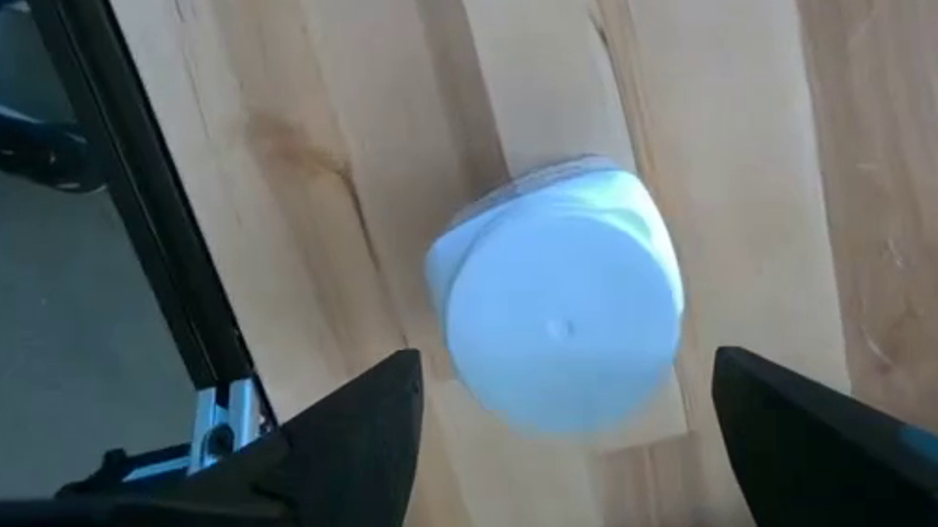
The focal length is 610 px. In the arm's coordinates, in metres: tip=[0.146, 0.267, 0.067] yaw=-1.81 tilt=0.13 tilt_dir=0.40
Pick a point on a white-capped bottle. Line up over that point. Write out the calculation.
White-capped bottle: pixel (559, 317)
Where the gripper would land: (579, 372)
Error right in the picture ≈ -0.004 m
Error up in the picture ≈ 0.013 m
Picture right, in the arm's axes = (cos(yaw), sin(yaw)) = (cos(-1.81), sin(-1.81)) = (-0.237, -0.972)
Picture up, in the arm's axes = (-sin(yaw), cos(yaw)) = (0.972, -0.237)
Move = error right × picture right + error up × picture up = -0.004 × (-0.237, -0.972) + 0.013 × (0.972, -0.237) = (0.014, 0.001) m
Target = tip + move = (0.146, 0.267) + (0.014, 0.001) = (0.160, 0.268) m
Distance to move = √(0.014² + 0.001²) = 0.014 m
Already lined up (within 0.02 m)? 0.014 < 0.02, so yes
